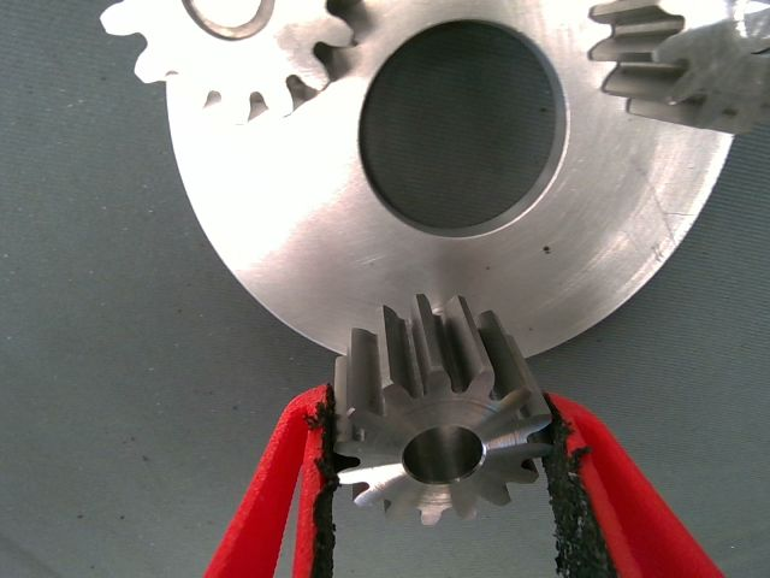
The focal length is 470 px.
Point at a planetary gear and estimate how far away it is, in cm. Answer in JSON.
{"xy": [439, 422], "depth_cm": 8.3}
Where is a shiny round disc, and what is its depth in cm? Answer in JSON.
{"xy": [302, 230], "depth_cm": 11.9}
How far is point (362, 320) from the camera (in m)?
0.132
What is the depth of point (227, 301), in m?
0.133
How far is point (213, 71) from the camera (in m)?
0.077
